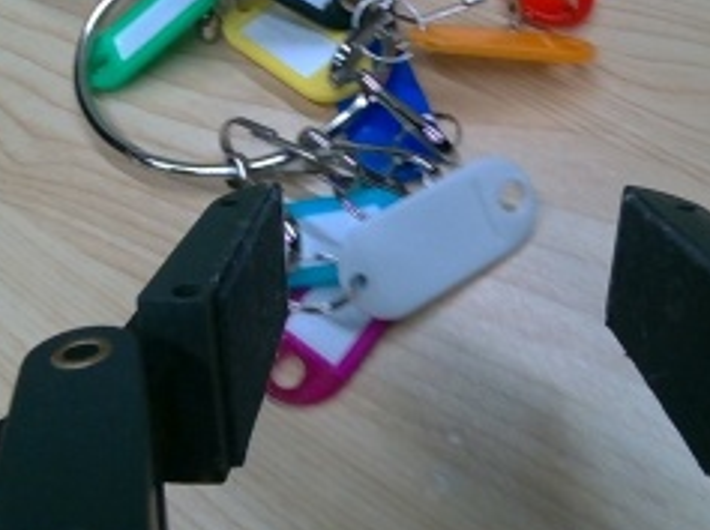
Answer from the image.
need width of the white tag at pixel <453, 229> Roughly 2.2 centimetres.
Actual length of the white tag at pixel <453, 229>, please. Roughly 4.7 centimetres.
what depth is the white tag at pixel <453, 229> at Roughly 13.8 centimetres.
